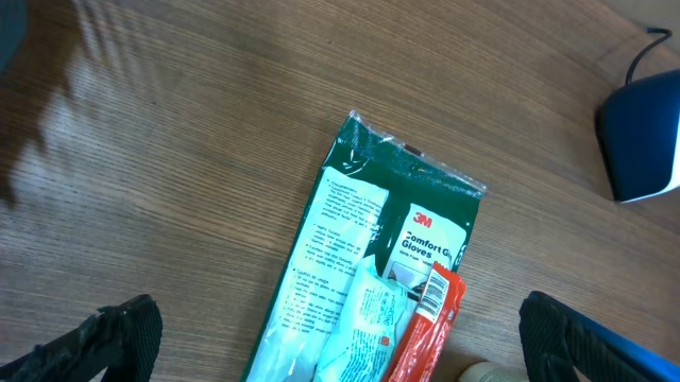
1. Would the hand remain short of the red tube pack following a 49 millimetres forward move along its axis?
yes
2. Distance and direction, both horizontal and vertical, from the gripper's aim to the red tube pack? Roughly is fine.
52 millimetres to the right, 108 millimetres down
